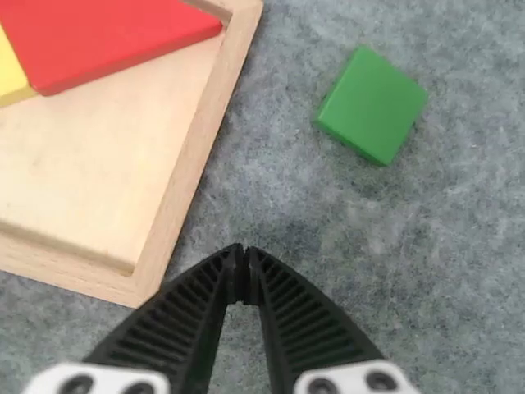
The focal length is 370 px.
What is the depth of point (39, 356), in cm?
12.9
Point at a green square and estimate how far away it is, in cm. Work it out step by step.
Position in the image: (373, 105)
Edges: (348, 145), (396, 69)
Span in pixels = √((396 − 348)² + (145 − 69)²) = 90 px
True span ≈ 3.8 cm
Distance = focal length × true span / span in pixels = 370 × 3.8 / 90 = 15.6 cm
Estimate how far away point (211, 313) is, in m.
0.10
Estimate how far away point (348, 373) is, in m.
0.07
